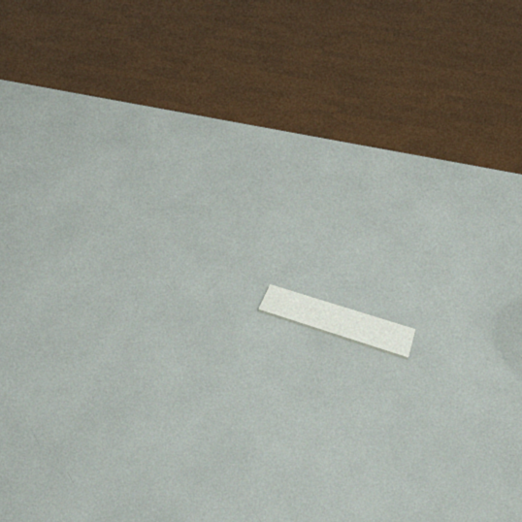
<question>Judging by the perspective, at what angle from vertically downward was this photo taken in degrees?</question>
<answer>38</answer>
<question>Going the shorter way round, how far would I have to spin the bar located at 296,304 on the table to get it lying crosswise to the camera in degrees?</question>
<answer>22</answer>
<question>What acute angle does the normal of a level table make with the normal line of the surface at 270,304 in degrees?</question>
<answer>0</answer>
